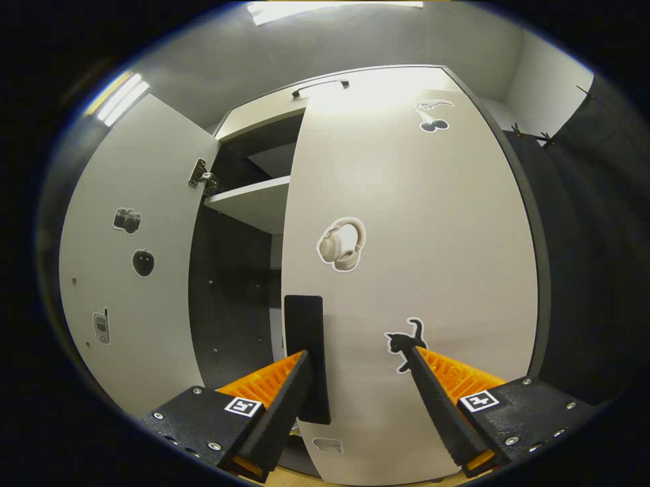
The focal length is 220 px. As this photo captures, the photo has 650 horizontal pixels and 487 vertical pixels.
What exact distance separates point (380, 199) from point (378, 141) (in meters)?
0.09

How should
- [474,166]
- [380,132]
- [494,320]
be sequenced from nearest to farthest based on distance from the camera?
[494,320]
[474,166]
[380,132]

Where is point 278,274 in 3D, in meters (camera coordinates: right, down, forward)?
(-0.129, 0.094, 0.581)

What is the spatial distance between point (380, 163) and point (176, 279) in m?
0.37

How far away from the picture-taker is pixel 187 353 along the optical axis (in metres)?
0.28

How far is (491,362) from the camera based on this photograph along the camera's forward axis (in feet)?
0.41

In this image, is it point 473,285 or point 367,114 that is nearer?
point 473,285

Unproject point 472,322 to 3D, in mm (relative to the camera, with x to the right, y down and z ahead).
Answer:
(126, 79, 145)

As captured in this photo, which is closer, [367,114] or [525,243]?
[525,243]

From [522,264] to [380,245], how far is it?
143 mm

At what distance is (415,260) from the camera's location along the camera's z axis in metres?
0.18

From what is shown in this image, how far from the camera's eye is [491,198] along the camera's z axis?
16.5 cm

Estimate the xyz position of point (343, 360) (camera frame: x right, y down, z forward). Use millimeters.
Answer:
(14, 125, 176)

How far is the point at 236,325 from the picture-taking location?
0.44m

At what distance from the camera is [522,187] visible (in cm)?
15.3

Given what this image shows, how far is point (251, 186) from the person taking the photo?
1.096 ft

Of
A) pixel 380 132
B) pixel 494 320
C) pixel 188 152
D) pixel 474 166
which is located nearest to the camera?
pixel 494 320

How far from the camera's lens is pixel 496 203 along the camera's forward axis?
0.16m

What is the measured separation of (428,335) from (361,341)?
0.06 metres

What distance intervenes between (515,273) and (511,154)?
0.16 metres

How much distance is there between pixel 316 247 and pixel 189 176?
1.008ft

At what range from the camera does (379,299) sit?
0.586ft
